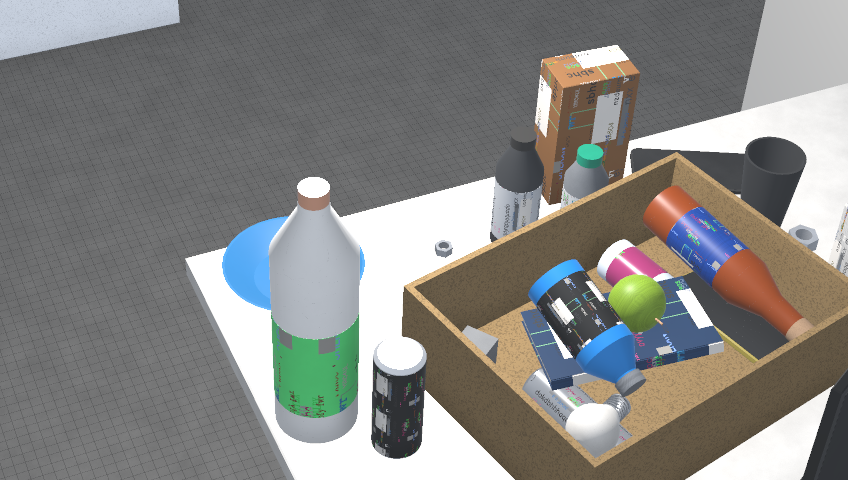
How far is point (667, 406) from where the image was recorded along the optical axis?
1622 mm

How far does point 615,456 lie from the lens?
141.7 cm

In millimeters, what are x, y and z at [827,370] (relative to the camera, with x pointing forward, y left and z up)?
(1624, -436, -141)

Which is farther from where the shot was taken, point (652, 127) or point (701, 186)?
point (652, 127)

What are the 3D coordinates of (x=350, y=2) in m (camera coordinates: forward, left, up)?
(3.380, 0.165, 0.534)

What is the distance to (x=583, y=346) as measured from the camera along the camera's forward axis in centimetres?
150.6

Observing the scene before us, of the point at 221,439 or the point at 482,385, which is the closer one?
the point at 482,385

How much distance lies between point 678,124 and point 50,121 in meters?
1.274

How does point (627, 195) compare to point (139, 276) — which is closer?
point (627, 195)

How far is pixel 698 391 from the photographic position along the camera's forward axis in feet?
5.380

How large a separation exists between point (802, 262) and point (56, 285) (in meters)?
1.471

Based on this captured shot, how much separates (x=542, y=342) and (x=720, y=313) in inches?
8.27

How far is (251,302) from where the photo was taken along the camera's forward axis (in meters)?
1.685

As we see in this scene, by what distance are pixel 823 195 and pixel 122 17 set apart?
1797mm

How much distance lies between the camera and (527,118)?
308.3 cm

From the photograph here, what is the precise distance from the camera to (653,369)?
1.662m

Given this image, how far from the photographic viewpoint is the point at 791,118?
2025mm
